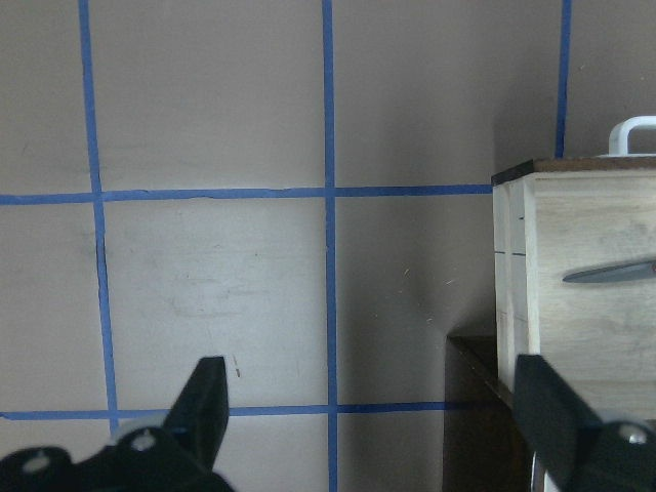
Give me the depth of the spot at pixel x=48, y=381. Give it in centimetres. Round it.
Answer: 51
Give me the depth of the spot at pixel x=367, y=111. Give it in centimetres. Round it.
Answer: 48
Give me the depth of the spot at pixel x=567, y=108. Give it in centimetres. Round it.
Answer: 49
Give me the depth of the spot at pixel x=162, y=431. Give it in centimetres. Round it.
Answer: 10
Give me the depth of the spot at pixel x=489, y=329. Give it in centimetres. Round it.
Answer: 51
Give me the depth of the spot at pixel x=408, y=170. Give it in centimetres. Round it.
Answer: 49
